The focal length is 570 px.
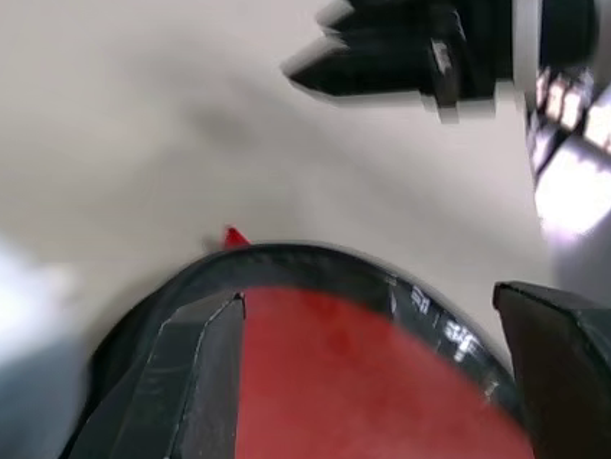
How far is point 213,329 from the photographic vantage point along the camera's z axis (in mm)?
81

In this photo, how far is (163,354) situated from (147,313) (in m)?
0.108

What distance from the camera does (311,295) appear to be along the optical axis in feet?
0.732

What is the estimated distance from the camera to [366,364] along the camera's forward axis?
218mm

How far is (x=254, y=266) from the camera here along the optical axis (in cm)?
21.3

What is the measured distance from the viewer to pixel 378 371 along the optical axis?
0.716ft

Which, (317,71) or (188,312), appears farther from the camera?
(317,71)

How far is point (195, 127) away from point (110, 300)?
13.5 centimetres

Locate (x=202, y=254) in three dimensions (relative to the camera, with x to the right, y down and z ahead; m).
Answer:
(-0.044, 0.011, 0.247)

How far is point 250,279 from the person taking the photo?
0.210m

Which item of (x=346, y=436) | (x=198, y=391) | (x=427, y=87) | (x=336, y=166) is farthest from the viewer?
(x=336, y=166)

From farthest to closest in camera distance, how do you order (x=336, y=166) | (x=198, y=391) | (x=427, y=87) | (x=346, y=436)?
(x=336, y=166) > (x=427, y=87) > (x=346, y=436) > (x=198, y=391)

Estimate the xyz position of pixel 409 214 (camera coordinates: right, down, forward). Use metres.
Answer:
(0.066, -0.009, 0.352)

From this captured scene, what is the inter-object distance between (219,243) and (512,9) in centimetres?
16.3

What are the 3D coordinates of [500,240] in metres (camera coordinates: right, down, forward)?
(0.135, 0.008, 0.384)

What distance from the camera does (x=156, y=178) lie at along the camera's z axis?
268 millimetres

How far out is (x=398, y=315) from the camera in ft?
0.775

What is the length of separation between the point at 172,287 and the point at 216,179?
4.48 inches

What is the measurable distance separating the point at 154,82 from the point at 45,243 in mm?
149

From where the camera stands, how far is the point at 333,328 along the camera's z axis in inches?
8.67

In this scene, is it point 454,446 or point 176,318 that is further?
point 454,446

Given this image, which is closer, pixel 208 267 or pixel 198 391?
pixel 198 391

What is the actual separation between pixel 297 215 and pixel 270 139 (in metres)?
0.063
